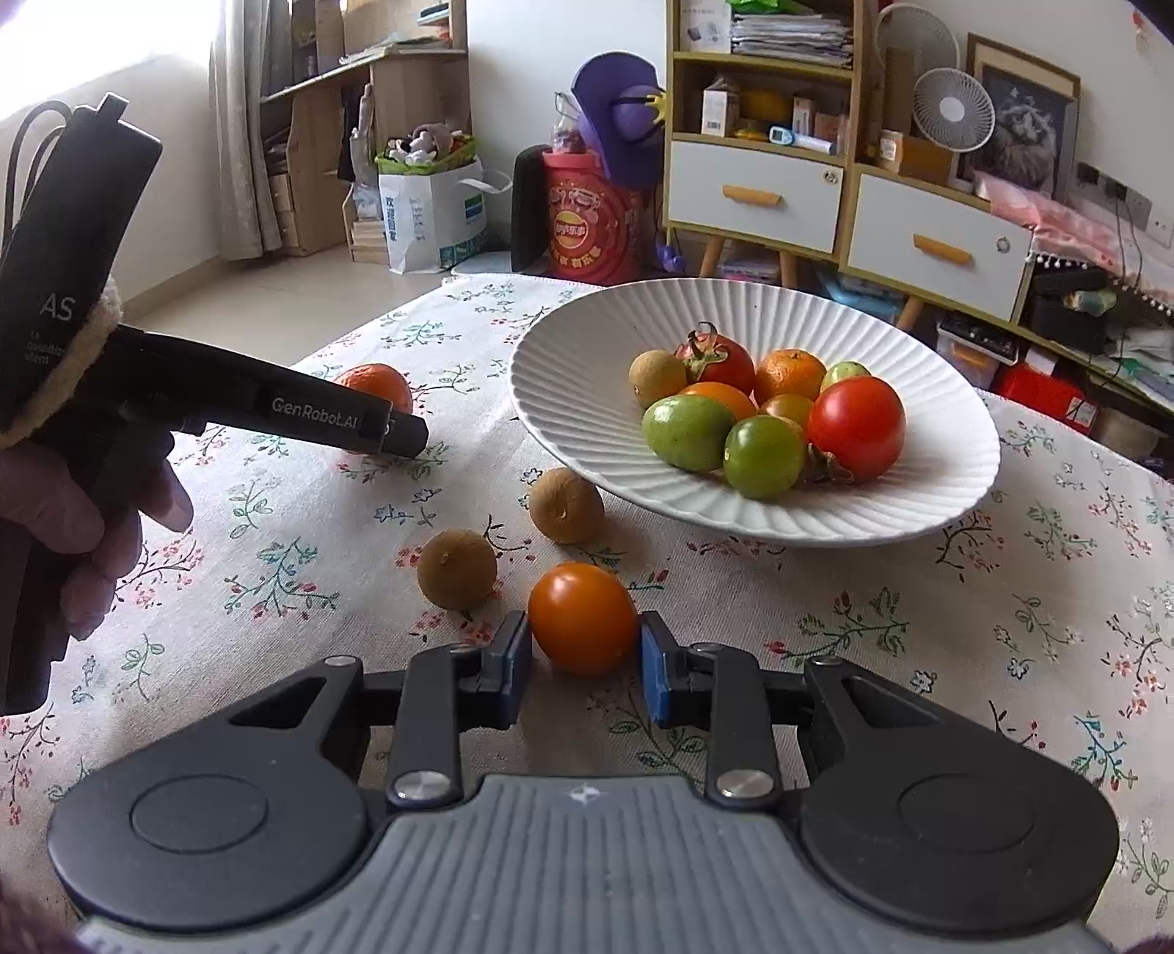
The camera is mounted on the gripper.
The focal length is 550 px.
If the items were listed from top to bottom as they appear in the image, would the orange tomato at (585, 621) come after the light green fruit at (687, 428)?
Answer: Yes
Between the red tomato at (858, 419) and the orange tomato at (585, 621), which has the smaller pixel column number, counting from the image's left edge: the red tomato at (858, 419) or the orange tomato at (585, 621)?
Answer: The orange tomato
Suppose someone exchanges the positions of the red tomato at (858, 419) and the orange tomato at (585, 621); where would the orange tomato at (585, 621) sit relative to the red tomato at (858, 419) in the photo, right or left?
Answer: Right
